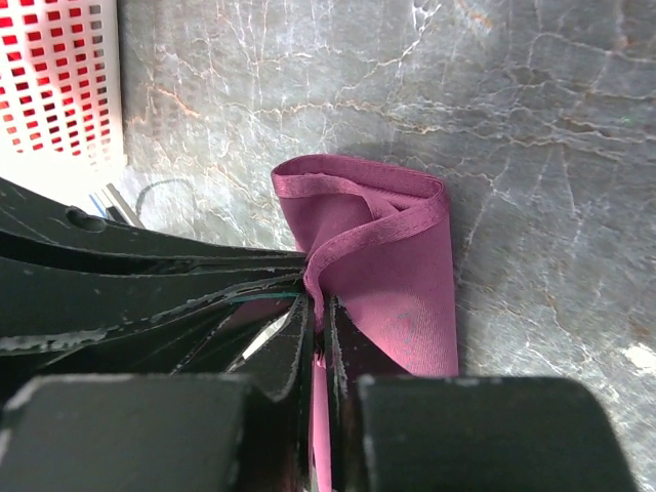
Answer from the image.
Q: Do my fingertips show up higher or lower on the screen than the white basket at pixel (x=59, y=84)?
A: lower
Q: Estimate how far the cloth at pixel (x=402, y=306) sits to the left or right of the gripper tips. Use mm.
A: 30 to the right
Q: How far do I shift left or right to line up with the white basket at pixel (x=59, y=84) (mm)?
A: 184 to the left
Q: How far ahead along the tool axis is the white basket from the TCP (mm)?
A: 188
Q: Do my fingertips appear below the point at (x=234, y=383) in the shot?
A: no
